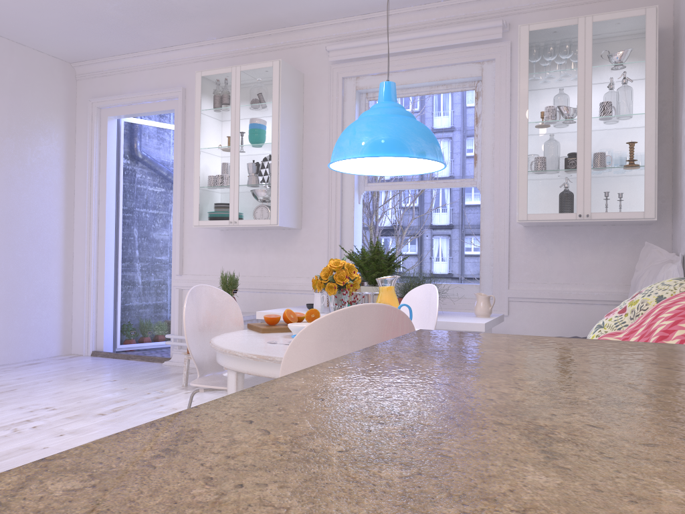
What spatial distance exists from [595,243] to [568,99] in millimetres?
1001

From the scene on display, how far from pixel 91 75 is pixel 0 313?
2.47 meters

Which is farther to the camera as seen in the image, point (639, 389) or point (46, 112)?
point (46, 112)

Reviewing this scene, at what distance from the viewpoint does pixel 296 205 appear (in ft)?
16.1

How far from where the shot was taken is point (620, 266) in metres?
4.02

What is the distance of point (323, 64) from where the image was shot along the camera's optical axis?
4936 millimetres

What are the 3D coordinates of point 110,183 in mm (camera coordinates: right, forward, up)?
(-2339, 5969, 737)

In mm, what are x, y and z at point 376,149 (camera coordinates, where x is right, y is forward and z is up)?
(150, 2589, 469)

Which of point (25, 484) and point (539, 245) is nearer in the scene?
point (25, 484)

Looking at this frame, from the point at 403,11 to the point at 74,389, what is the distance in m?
3.77

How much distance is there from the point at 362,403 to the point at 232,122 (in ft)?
15.2

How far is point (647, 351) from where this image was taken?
72cm

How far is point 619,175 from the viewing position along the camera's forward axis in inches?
145

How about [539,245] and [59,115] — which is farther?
[59,115]

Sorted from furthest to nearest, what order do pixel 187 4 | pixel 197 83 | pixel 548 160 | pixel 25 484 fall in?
pixel 197 83, pixel 187 4, pixel 548 160, pixel 25 484

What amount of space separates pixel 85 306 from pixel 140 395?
209 centimetres

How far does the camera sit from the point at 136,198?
245 inches

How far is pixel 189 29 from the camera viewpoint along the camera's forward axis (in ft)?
16.7

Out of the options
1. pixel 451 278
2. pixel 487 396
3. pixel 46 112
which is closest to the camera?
pixel 487 396

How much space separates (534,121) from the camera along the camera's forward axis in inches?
153

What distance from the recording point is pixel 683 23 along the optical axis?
3440 millimetres

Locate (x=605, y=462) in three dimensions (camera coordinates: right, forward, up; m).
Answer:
(0.14, 0.31, -0.11)

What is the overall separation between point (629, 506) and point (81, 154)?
21.2 feet
